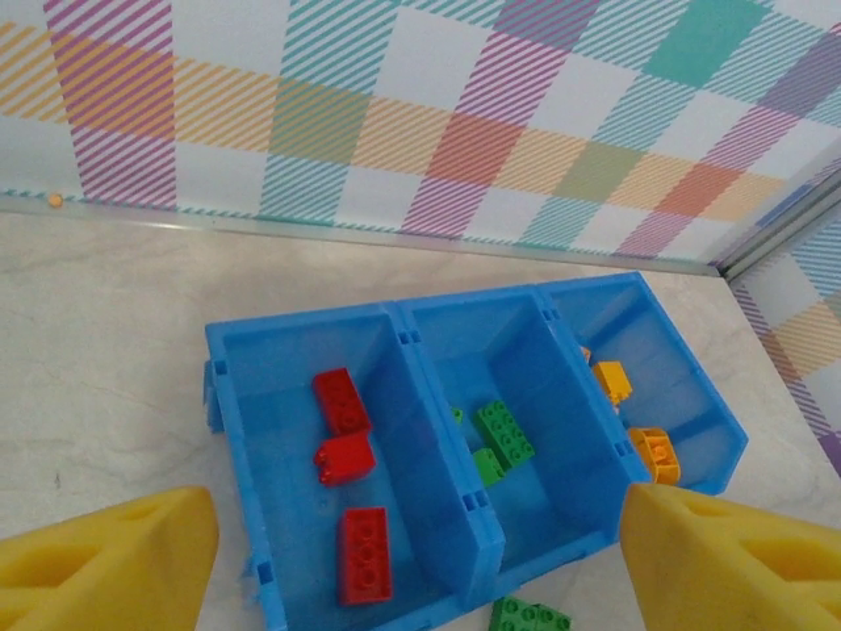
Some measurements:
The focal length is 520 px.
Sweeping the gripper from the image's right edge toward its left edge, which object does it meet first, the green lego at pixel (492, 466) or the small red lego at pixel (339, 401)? the green lego
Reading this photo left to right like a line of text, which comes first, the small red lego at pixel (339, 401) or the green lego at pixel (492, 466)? the small red lego
